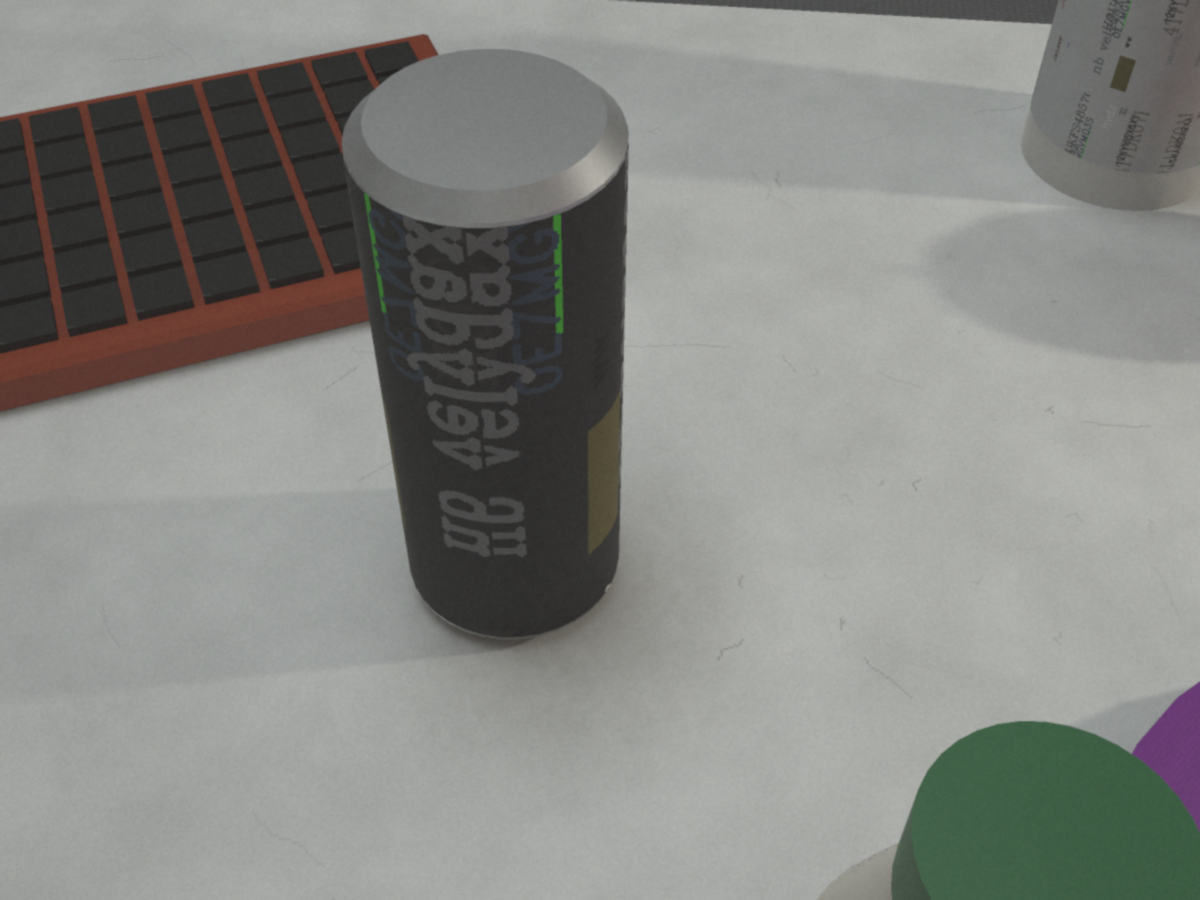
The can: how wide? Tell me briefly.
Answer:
Maybe 2.0 in.
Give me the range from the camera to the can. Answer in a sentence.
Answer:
The depth is 10.0 in.
